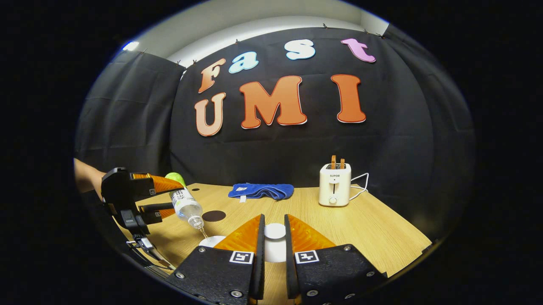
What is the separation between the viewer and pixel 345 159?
1.952ft

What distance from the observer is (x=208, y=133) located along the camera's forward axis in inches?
33.30

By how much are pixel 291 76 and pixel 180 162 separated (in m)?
1.113

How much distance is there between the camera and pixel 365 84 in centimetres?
47.0

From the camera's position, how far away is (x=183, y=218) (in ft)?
0.632

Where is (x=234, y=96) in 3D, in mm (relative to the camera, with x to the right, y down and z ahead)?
(-237, -424, 749)

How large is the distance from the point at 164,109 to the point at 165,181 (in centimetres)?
116.4

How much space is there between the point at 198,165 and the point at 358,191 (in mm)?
1038

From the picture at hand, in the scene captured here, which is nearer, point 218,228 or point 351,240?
point 351,240

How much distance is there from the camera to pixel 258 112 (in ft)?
2.396

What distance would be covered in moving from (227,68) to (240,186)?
3.077 ft

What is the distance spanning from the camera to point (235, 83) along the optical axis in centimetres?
73.9

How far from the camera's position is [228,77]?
0.752m

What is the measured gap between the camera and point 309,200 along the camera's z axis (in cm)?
55.3

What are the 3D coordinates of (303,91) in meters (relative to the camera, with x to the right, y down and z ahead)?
(0.161, -0.378, 0.612)

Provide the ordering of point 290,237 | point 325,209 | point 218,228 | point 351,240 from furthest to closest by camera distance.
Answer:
point 325,209, point 218,228, point 351,240, point 290,237

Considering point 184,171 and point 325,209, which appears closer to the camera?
point 325,209
